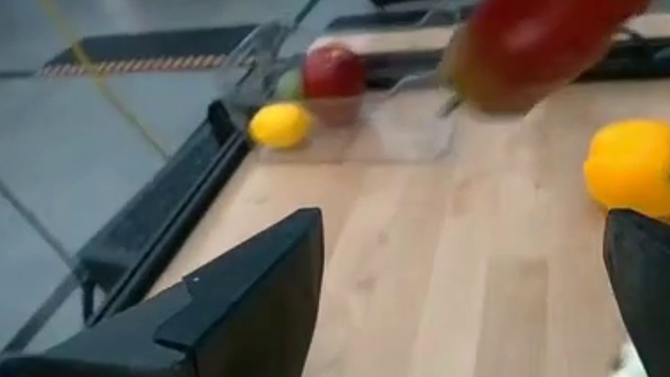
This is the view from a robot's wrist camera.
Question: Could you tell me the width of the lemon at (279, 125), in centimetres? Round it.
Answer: roughly 5 centimetres

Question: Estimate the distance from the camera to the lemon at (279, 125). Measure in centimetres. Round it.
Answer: roughly 62 centimetres

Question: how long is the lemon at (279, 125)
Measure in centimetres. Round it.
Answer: roughly 7 centimetres

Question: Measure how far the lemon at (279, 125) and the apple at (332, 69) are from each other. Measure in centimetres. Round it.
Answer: roughly 9 centimetres

